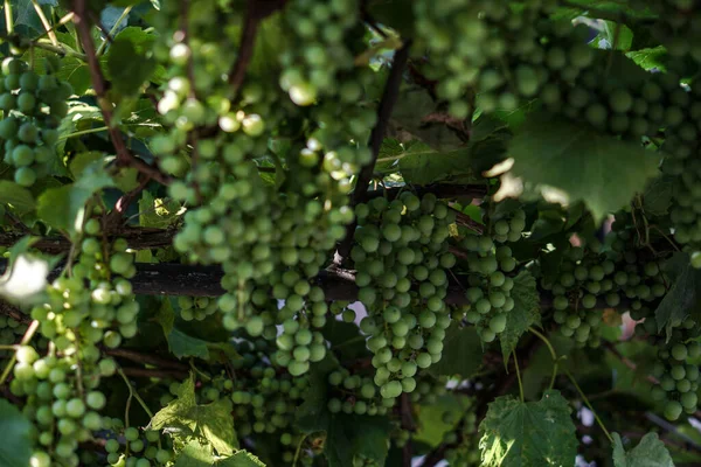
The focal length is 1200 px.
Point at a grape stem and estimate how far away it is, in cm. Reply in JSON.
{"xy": [375, 143], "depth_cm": 83.1}
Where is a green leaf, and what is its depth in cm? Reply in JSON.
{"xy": [581, 162], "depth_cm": 77.8}
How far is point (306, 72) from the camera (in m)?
0.720
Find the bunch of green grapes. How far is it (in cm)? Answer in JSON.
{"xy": [76, 344], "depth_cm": 78.4}
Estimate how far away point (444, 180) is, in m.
1.019
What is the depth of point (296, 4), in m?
0.716
